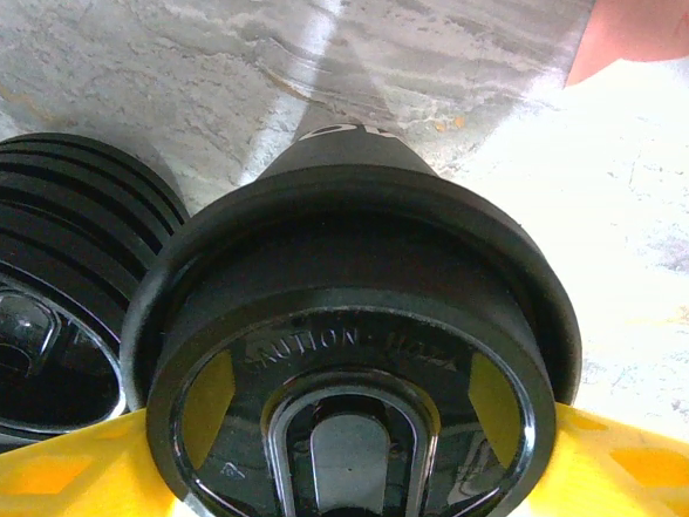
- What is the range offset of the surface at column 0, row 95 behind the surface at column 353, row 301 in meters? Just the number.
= 0.101
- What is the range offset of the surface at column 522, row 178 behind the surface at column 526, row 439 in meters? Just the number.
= 0.101
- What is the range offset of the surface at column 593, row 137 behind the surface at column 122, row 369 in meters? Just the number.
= 0.084
